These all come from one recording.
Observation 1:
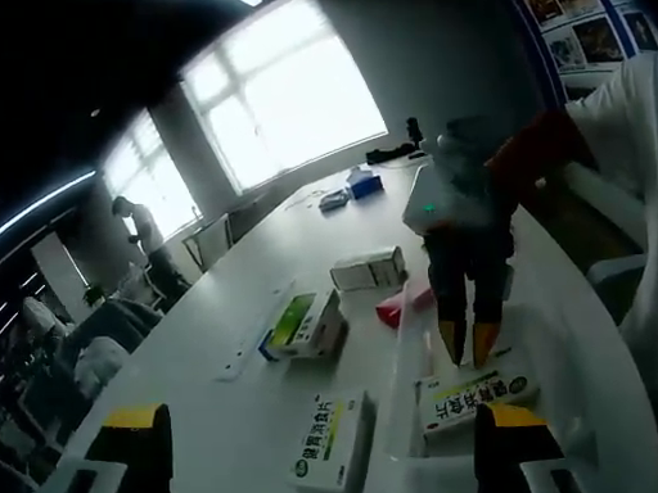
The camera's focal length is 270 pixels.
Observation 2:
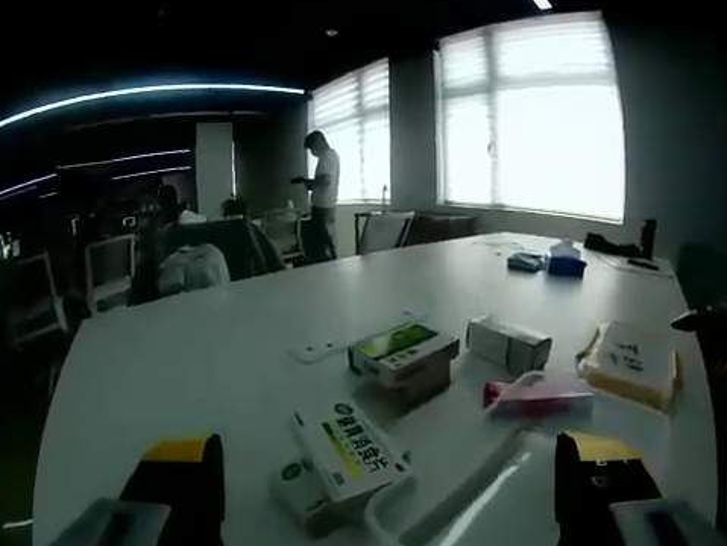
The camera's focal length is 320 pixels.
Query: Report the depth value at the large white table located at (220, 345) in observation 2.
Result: 54.4 centimetres
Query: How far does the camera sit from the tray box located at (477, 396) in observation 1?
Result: 19.1 centimetres
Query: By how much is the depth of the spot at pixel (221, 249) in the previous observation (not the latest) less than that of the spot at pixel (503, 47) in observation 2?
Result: 70.0 centimetres
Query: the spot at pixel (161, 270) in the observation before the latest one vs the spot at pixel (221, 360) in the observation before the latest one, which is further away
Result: The spot at pixel (161, 270) in the observation before the latest one
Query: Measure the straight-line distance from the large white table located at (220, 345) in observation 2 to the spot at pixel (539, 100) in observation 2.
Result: 279.6 centimetres
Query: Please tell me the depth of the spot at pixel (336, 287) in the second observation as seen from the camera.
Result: 87.5 centimetres
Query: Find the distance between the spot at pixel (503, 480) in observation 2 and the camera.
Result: 23.1 centimetres
